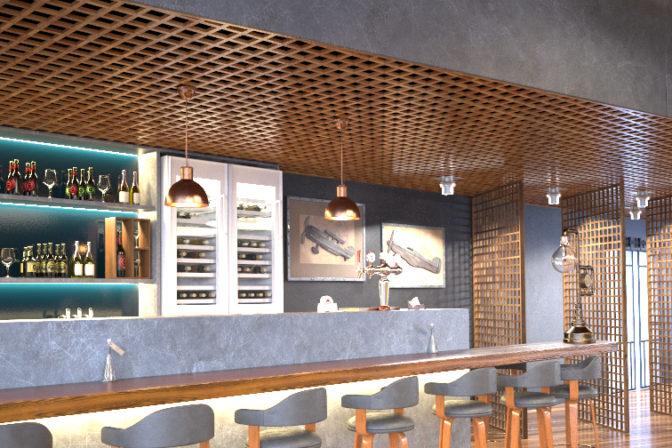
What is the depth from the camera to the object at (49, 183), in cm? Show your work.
Opposite edges: (53, 169), (48, 198)
Physical span across the view ≈ 21.2 cm
Span in the image = √((53 - 48)² + (198 - 169)²) = 29 px
Focal length ≈ 790 px
Depth = focal length × physical span / span in the image = 790 × 21.2 / 29 = 577.5 cm
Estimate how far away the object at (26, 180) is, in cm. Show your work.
Opposite edges: (27, 162), (25, 195)
Physical span across the view ≈ 24.0 cm
Span in the image = √((27 - 25)² + (195 - 162)²) = 33 px
Depth = focal length × physical span / span in the image = 790 × 24.0 / 33 = 574.5 cm
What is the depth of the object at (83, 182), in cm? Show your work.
Opposite edges: (82, 168), (82, 200)
Physical span across the view ≈ 24.3 cm
Span in the image = 200 - 168 = 32 px
Depth = focal length × physical span / span in the image = 790 × 24.3 / 32 = 599.9 cm
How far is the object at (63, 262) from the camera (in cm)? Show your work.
Opposite edges: (62, 243), (62, 277)
Physical span across the view ≈ 25.6 cm
Span in the image = 277 - 243 = 34 px
Depth = focal length × physical span / span in the image = 790 × 25.6 / 34 = 594.8 cm
